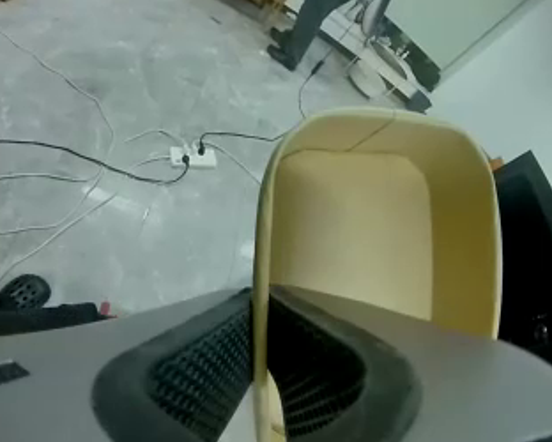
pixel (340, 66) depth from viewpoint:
2.6 meters.
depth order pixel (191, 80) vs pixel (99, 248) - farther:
Pixel (191, 80).
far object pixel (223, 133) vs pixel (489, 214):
Pixel (223, 133).
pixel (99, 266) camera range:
0.9 meters.
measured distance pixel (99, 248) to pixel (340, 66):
2.9 meters.
